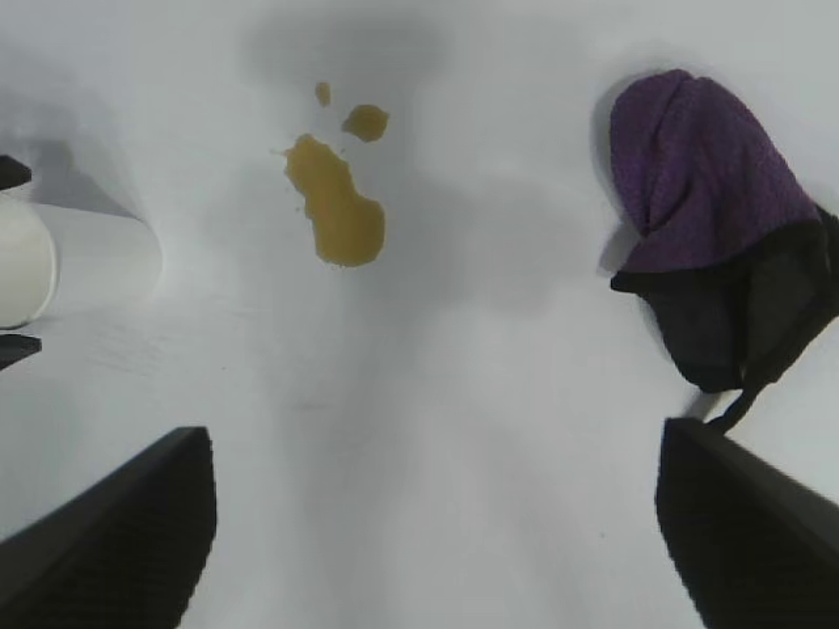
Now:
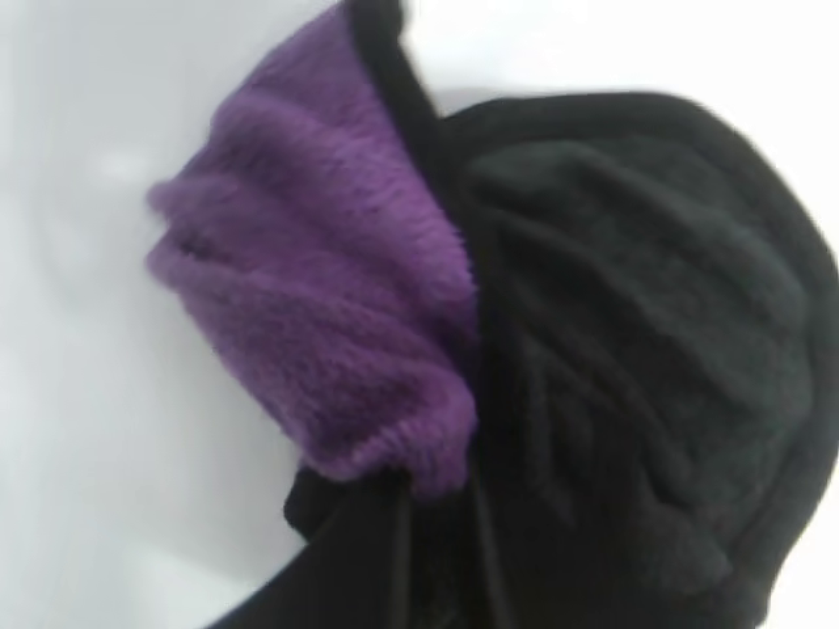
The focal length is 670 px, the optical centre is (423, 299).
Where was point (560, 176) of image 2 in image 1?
out of view
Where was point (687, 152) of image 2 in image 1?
out of view
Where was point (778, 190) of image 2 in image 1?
out of view
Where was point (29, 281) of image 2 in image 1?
[211, 76]
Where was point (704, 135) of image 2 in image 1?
out of view
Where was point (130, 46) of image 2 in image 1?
out of view
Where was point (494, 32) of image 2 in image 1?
out of view
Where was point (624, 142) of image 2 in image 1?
out of view
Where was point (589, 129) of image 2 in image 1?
out of view
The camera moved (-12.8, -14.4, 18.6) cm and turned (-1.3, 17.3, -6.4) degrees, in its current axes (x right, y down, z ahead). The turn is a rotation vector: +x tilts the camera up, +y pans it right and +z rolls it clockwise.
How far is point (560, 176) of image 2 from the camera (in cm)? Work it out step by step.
In image 1: out of view, so can't triangulate
Depth: about 13.3 cm
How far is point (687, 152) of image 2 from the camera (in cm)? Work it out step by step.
In image 1: out of view, so can't triangulate
Depth: about 13.3 cm
